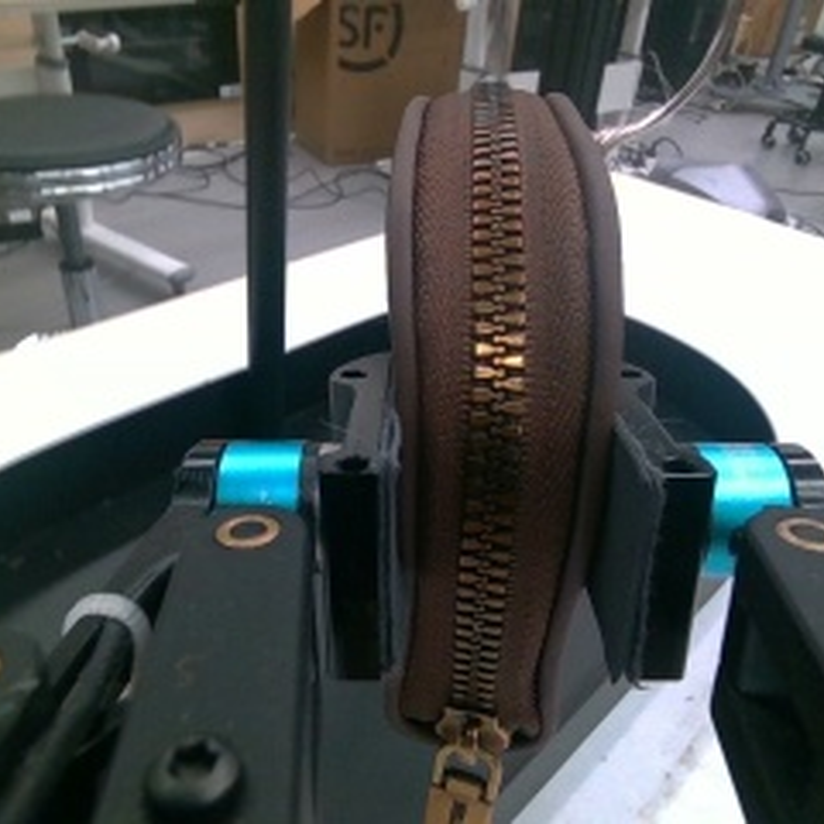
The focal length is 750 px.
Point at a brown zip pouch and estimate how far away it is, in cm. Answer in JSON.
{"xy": [502, 200], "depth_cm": 8.4}
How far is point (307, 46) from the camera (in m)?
2.391
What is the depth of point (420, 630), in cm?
9.3
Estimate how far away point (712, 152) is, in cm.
296.1
